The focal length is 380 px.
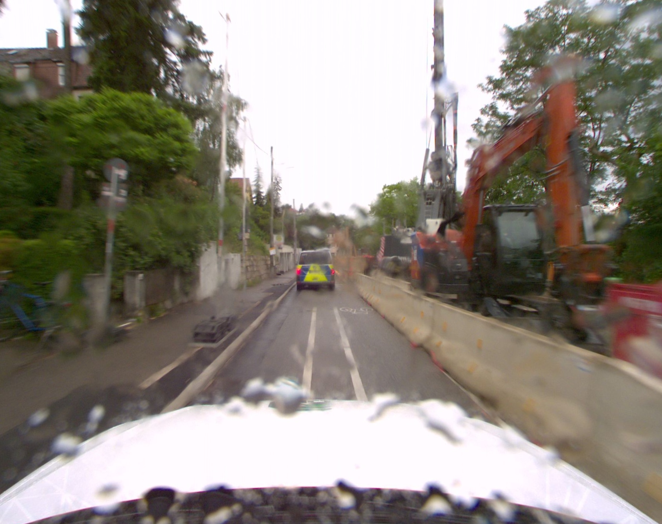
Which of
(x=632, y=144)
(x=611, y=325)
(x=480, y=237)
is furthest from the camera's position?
(x=632, y=144)

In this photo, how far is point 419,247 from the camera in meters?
9.28

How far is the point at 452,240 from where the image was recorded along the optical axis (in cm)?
898

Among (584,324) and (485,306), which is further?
(485,306)

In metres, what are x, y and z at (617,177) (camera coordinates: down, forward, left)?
(-3.12, 15.32, -10.59)

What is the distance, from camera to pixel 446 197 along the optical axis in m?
23.0

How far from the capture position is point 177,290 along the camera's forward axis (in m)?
9.81

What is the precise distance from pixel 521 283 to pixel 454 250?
143 centimetres

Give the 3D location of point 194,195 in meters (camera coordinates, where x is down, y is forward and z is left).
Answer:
(-4.33, 24.20, 9.17)

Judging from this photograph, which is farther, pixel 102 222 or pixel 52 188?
pixel 52 188

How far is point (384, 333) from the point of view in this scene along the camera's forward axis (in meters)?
7.79

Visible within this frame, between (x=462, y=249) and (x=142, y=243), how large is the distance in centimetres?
733

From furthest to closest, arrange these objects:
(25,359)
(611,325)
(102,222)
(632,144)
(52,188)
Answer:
(632,144)
(52,188)
(102,222)
(25,359)
(611,325)

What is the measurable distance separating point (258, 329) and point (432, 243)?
15.2ft

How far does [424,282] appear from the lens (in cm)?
888

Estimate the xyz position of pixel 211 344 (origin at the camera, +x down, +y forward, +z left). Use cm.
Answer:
(136, 621, 205)

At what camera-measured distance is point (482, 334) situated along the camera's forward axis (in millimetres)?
4697

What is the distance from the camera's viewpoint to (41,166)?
11.0 metres

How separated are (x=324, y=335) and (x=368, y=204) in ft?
142

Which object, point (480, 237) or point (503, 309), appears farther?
point (480, 237)

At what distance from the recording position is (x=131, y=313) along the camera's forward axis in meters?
7.76

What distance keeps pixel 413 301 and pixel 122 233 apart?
6.44 m

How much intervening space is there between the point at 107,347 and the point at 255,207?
70.1 metres
